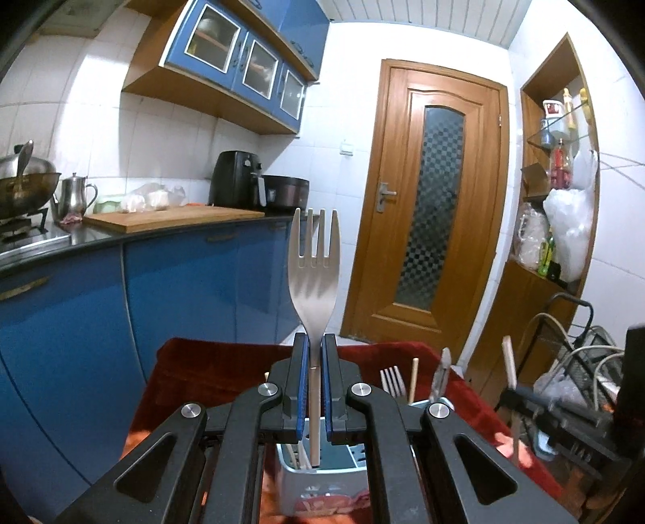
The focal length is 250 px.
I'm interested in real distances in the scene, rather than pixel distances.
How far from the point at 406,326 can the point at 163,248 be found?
4.706 feet

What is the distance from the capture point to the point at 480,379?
1068mm

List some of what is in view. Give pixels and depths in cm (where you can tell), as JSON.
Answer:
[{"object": "light-blue utensil box", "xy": [323, 490], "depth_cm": 15.3}, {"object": "wire rack", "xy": [581, 371]}, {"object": "wooden door", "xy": [435, 226], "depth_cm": 135.0}, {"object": "silver fork", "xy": [313, 274], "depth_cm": 12.8}]

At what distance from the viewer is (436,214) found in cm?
133.2

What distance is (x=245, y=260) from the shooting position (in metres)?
0.952

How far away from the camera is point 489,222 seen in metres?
1.209

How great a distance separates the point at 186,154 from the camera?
1.034 metres

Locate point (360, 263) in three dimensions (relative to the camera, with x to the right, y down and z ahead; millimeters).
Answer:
(273, -75, 1548)

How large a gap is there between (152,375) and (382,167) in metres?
1.481

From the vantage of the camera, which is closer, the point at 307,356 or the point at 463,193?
the point at 307,356

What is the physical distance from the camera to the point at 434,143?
1223 mm

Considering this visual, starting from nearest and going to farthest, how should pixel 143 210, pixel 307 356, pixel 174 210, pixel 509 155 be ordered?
pixel 307 356, pixel 143 210, pixel 174 210, pixel 509 155

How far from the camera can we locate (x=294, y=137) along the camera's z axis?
4.861 ft

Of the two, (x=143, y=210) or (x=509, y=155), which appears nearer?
(x=143, y=210)

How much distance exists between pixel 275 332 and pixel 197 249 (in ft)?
2.759

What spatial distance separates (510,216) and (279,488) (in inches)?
64.52

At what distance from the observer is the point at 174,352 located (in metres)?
0.391

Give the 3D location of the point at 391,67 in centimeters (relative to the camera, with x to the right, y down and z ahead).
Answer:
(48.9, -136.3, 114.9)
